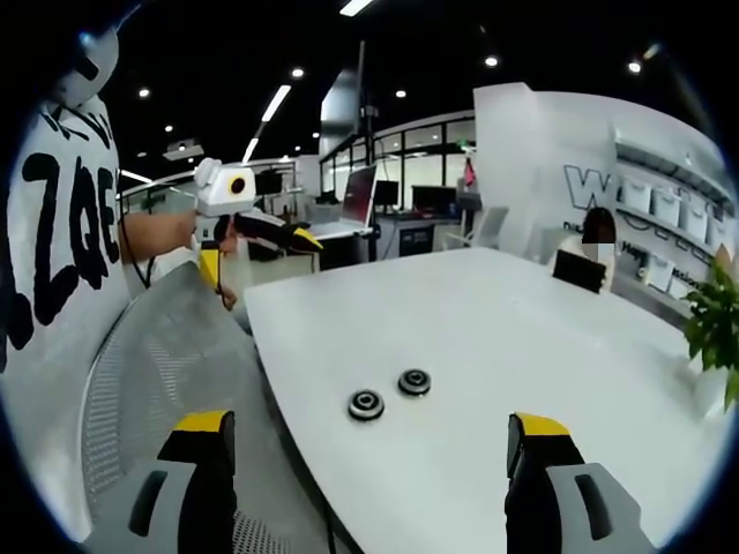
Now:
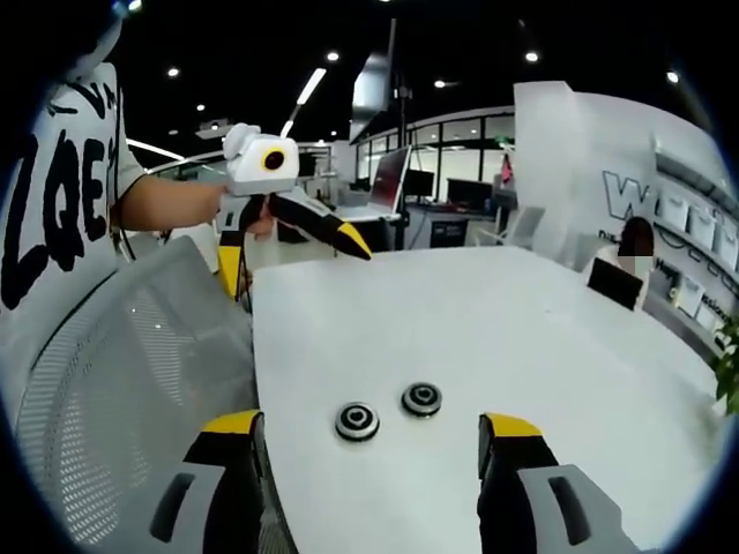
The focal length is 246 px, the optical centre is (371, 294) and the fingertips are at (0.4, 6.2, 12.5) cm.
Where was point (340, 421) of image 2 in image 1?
[352, 405]
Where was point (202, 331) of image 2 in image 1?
[207, 348]
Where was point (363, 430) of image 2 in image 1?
[372, 410]
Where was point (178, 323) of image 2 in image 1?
[189, 341]
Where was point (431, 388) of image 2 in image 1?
[421, 372]
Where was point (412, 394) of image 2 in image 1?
[406, 378]
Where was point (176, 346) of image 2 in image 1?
[187, 364]
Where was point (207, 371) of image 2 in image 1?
[217, 385]
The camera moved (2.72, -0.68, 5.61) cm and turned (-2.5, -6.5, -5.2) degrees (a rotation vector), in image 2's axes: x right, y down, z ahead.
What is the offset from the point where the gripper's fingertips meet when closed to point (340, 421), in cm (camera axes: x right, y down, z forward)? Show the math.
Same point in image 1: (352, 405)
Lens distortion: small
Corrected for the turn = (352, 405) rotated by (2.5, 6.5, 5.2) degrees = (371, 391)
Parallax in x = 371 - 340 = 31 px
Pixels from centre = 371 - 371 = 0 px
Depth = (focal length * move right - pixels from centre * move ahead) / parallax = (246 * 2.72 - 0 * 5.61) / 31 = (669.12 - 0) / 31 = 669.12 / 31 = 21.6 cm
Right of the camera ~ -3.1 cm
Down from the camera ~ 12.4 cm
From the fingertips = (right, down, depth) - fingertips = (-3.1, 12.4, 21.6) - (0.4, 6.2, 12.5) = (-3.5, 6.2, 9.1) cm
If I closed now, would that point be between the fingertips? no
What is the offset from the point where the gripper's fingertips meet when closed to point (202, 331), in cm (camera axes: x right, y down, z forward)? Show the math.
Same point in image 1: (207, 348)
Lens distortion: too large to triangulate
Estimated depth ~ 26.0 cm
Right of the camera ~ -21.8 cm
Down from the camera ~ 4.7 cm
From the fingertips = (right, down, depth) - fingertips = (-21.8, 4.7, 26.0) - (0.4, 6.2, 12.5) = (-22.2, -1.5, 13.5) cm
If I closed now, would that point be between the fingertips? no
